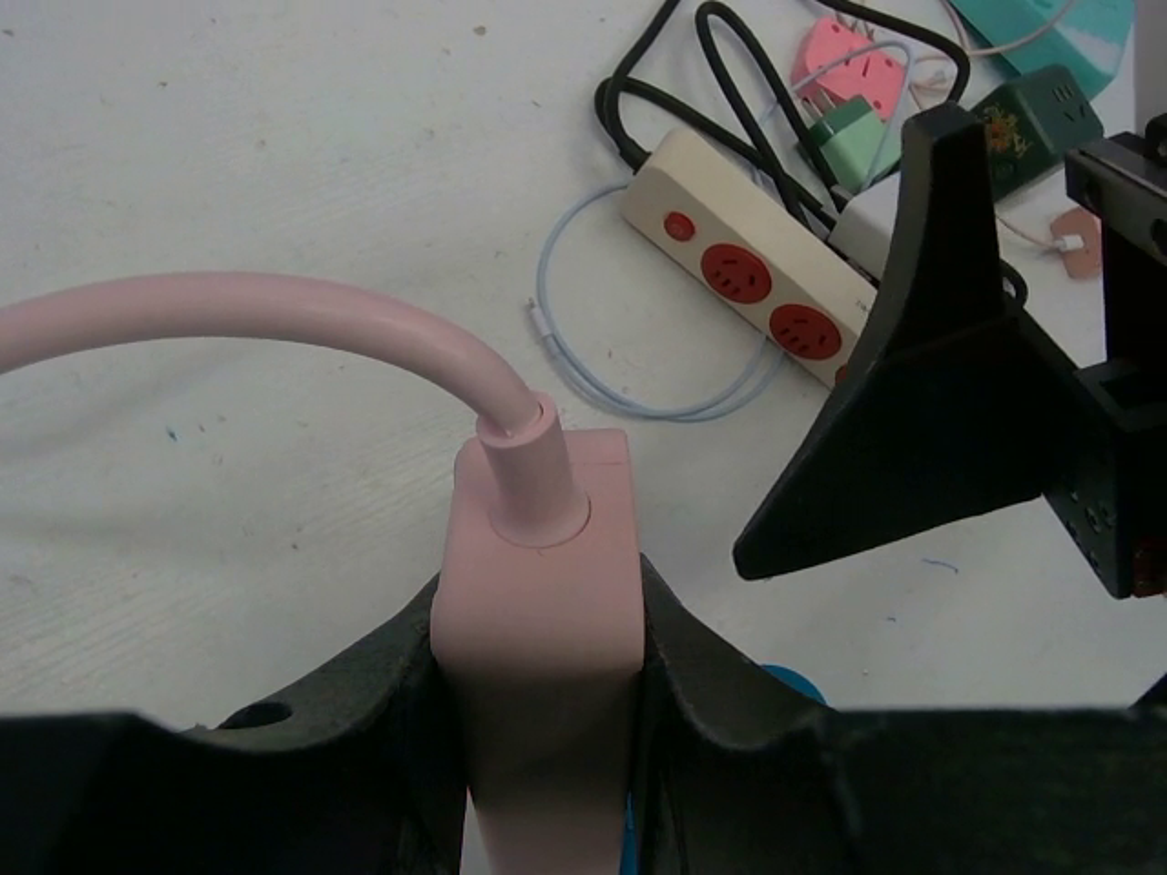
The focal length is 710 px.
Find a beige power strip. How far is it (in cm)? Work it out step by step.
Pixel: (690, 201)
Edge pixels: (721, 297), (788, 215)
Size in the image = √((788 − 721)² + (297 − 215)²) = 106 px
True size ≈ 5.0 cm
Distance from the camera = focal length × true size ÷ size in the image = 710 × 5.0 ÷ 106 = 33.5 cm
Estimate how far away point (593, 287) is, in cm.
34.6
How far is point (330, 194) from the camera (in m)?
0.315
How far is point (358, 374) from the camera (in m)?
0.300
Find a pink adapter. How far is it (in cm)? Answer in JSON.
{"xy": [537, 618], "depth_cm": 8.8}
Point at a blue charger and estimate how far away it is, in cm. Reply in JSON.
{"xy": [1087, 41], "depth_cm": 45.0}
